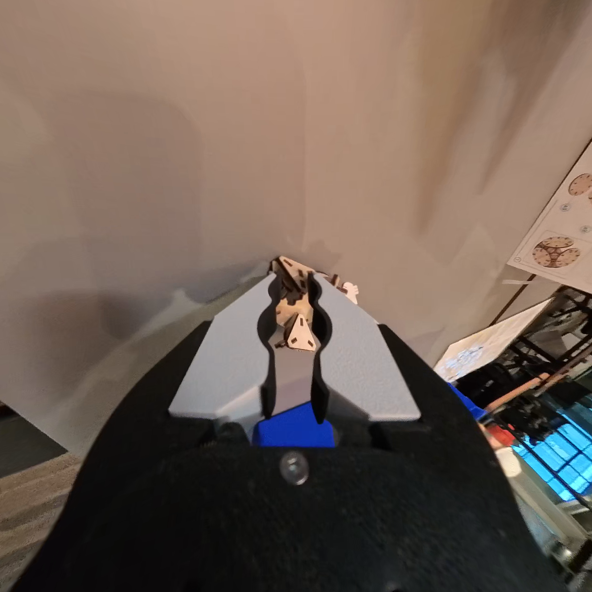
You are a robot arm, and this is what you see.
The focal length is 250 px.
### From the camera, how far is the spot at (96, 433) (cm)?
about 18.8 cm

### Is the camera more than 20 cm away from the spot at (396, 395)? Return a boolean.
false

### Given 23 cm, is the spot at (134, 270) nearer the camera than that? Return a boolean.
true

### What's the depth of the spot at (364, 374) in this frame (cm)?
about 7.4 cm

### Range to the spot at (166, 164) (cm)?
about 10.5 cm

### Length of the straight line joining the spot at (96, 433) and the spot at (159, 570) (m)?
about 0.208 m

